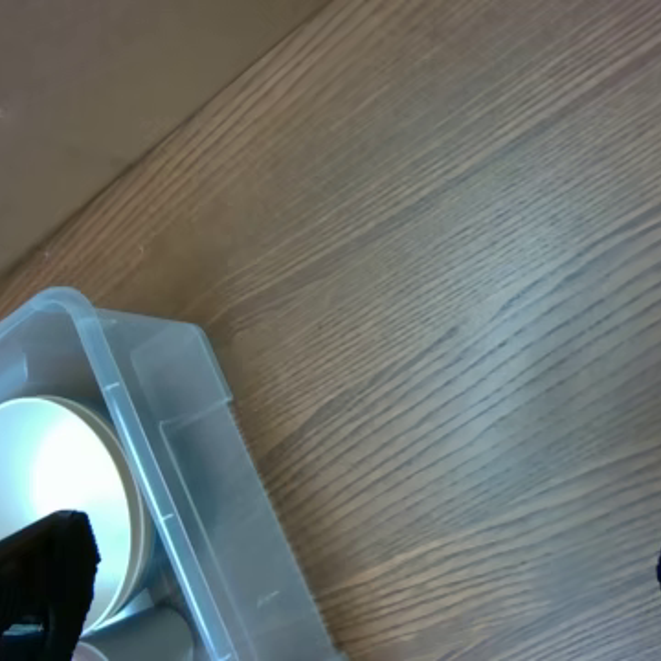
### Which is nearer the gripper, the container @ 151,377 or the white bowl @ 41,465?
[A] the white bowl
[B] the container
[B]

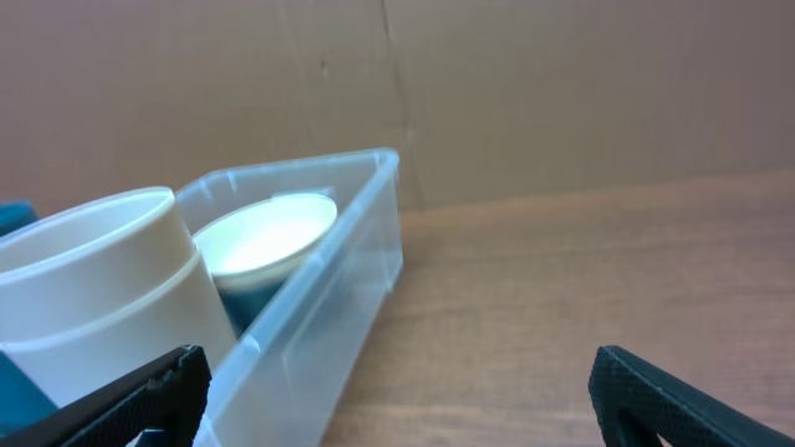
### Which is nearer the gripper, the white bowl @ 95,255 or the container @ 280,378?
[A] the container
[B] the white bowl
[A]

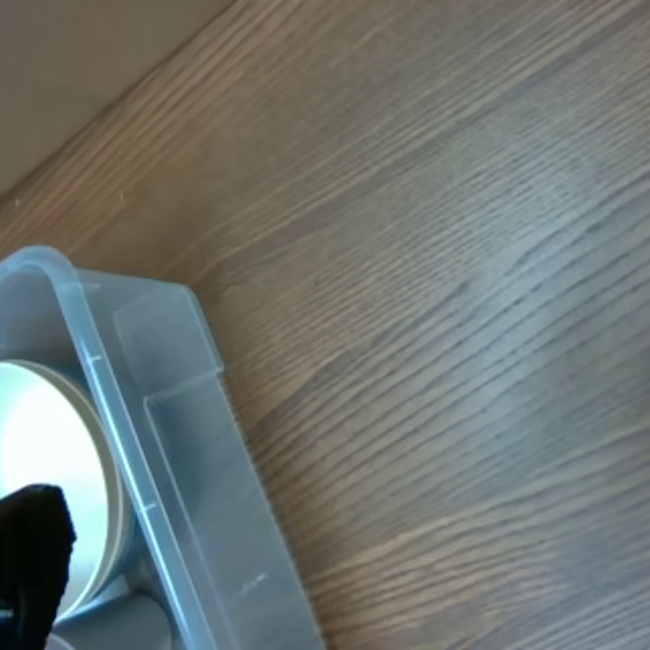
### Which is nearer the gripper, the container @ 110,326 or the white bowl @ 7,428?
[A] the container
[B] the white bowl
[A]

